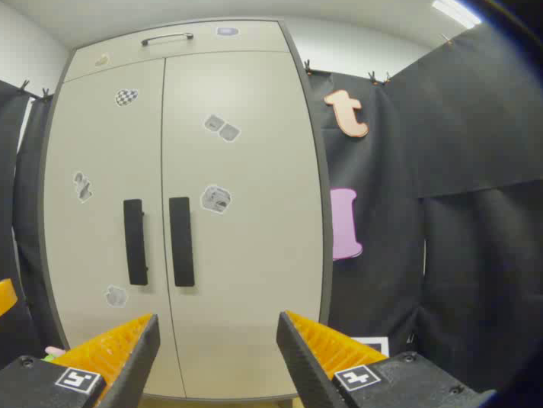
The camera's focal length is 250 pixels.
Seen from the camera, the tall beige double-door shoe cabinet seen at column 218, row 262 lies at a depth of 36 centimetres.
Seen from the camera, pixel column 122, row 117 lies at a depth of 35 centimetres.
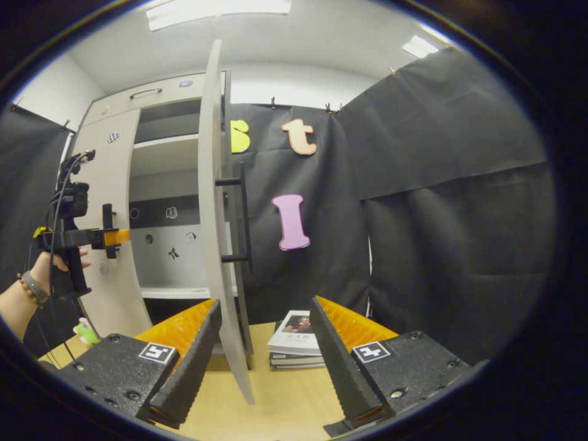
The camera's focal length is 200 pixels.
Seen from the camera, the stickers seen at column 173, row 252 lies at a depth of 64 centimetres.
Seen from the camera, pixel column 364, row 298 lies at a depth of 109 centimetres.
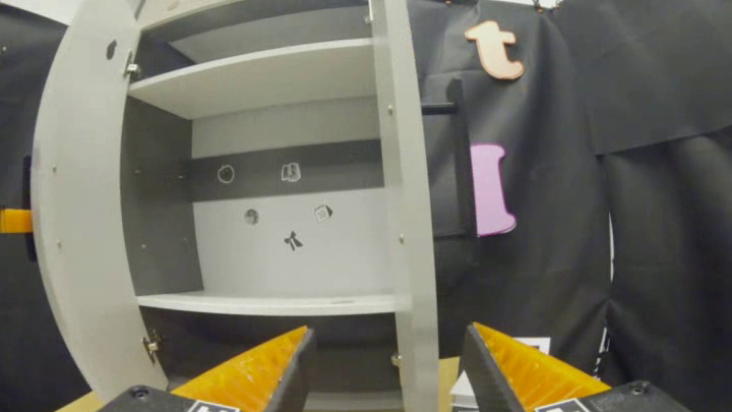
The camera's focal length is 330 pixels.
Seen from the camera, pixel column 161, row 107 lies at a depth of 58 centimetres.
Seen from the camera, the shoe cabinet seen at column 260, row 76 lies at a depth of 51 centimetres.
